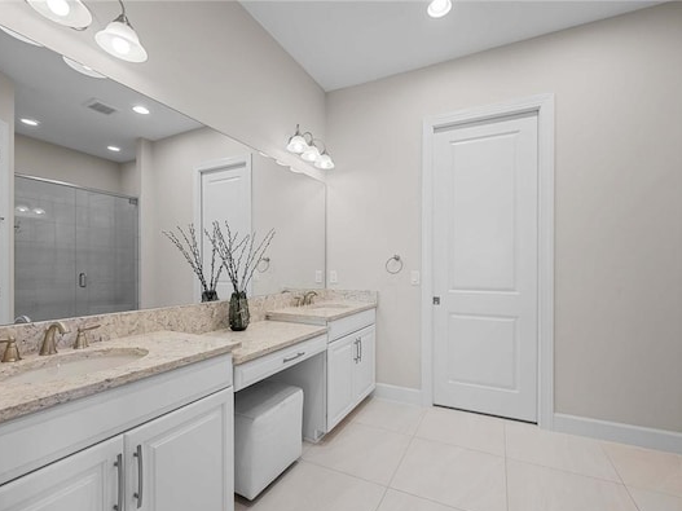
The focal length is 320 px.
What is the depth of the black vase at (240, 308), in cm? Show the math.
Edge pixels: (239, 291), (239, 331)
Actual size ≈ 24.3 cm
Size in the image = 331 − 291 = 40 px
Depth = focal length × actual size ÷ size in the image = 320 × 24.3 ÷ 40 = 194.4 cm
